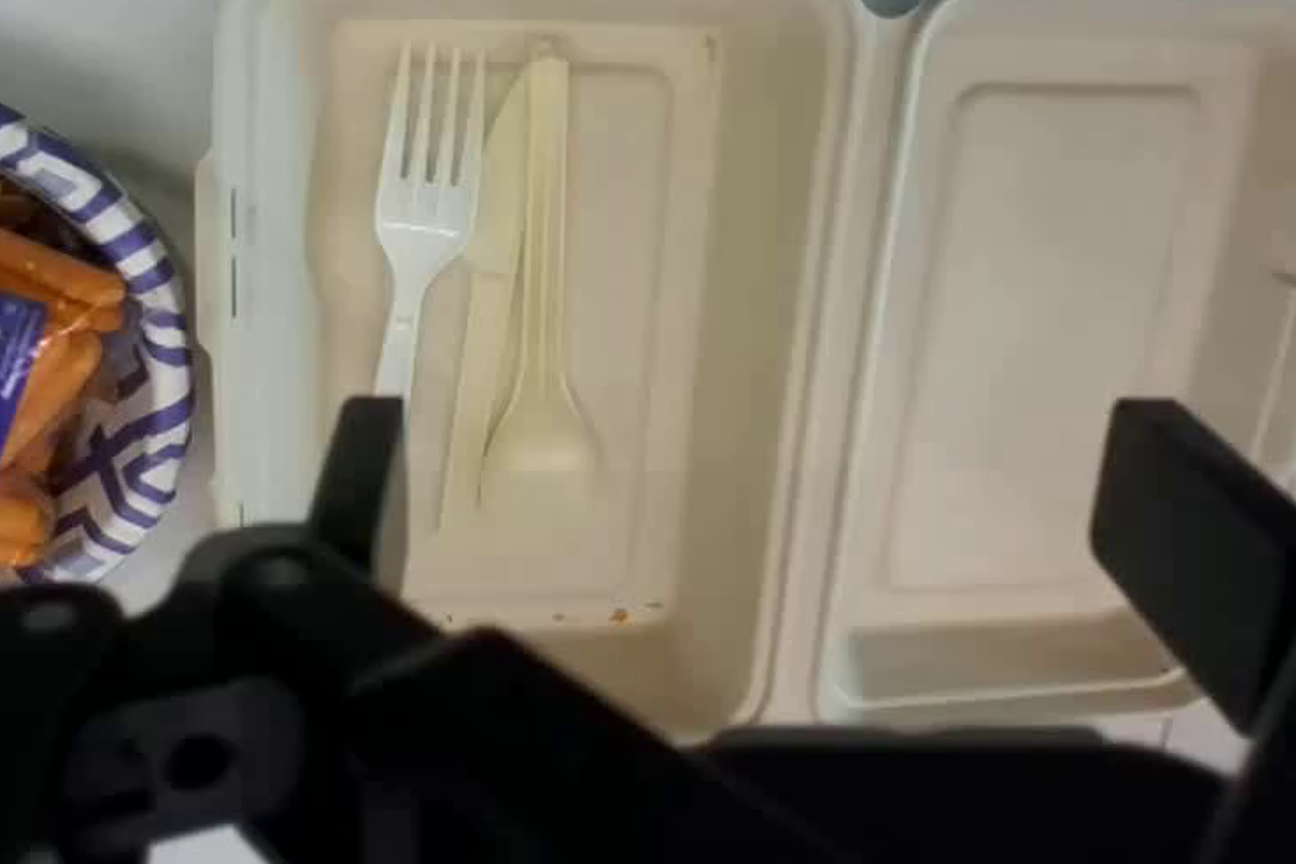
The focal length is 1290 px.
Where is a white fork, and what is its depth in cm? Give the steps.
Pixel: (429, 194)
Edge pixels: (374, 215), (472, 229)
Size in pixels = √((472 - 374)² + (229 - 215)²) = 99 px
Real size ≈ 2.7 cm
Distance = focal length × real size / size in pixels = 1290 × 2.7 / 99 = 35.2 cm
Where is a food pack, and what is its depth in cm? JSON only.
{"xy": [864, 300], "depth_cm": 34.0}
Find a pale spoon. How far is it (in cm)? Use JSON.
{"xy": [542, 441], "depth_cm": 38.3}
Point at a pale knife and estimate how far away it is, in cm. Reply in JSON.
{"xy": [478, 376], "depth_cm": 37.4}
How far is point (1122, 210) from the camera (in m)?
0.38
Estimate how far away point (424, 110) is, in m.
0.35
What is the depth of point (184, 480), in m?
0.38
